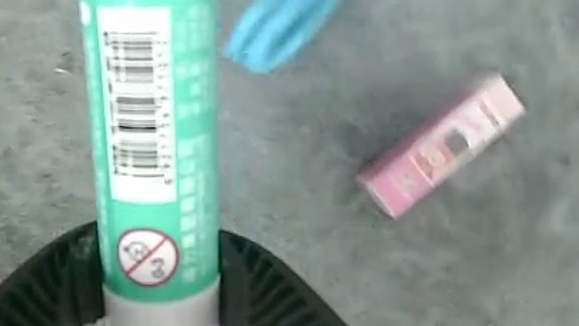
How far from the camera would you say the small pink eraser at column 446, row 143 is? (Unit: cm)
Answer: 22.6
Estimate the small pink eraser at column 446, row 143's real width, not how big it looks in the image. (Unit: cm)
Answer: 1.9
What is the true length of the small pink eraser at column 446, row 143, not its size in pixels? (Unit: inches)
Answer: 2.4
